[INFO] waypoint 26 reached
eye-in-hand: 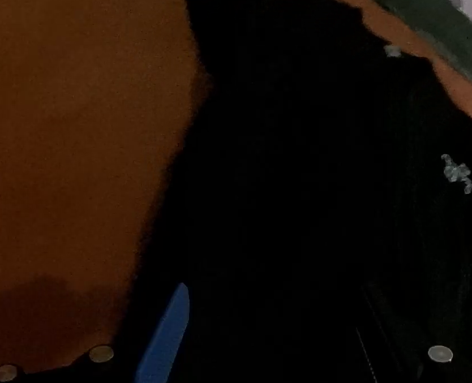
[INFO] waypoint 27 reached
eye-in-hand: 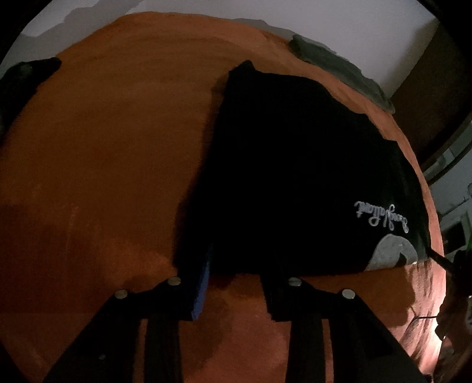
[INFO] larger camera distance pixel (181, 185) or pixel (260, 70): pixel (260, 70)
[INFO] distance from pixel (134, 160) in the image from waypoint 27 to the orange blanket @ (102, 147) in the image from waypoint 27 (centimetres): 3
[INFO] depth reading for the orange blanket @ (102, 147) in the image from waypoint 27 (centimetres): 11
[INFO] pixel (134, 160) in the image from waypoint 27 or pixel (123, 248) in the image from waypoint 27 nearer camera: pixel (123, 248) in the image from waypoint 27
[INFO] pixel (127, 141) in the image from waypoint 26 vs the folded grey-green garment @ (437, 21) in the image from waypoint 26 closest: pixel (127, 141) in the image from waypoint 26
